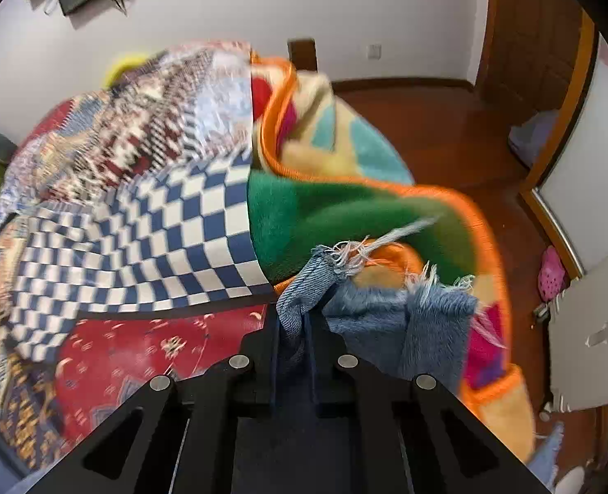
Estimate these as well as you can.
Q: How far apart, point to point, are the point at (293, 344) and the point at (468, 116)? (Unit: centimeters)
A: 164.9 cm
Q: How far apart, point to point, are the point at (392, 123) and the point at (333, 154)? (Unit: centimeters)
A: 112.3 cm
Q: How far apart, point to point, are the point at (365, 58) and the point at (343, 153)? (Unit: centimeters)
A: 143.5 cm
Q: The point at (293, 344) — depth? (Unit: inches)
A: 4.0 in
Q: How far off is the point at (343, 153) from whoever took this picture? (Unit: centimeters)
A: 16.7 cm
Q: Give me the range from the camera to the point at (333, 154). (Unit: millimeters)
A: 162 mm
